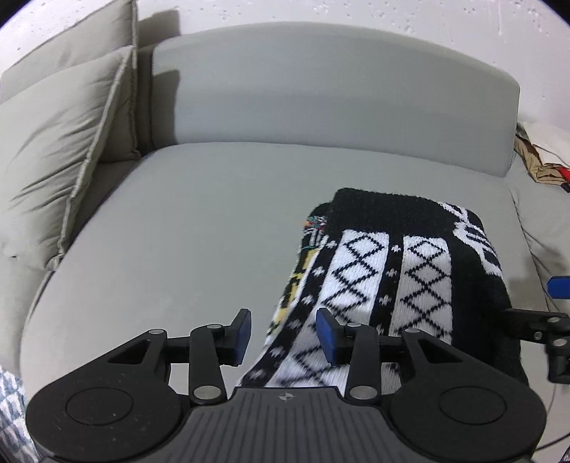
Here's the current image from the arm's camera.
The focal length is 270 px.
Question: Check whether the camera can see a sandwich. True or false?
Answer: false

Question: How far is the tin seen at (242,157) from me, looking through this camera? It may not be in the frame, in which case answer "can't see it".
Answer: can't see it

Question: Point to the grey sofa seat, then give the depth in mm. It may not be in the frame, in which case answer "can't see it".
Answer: (185,228), 392 millimetres

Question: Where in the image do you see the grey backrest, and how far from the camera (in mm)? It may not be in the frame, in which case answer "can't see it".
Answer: (321,92), 481 millimetres

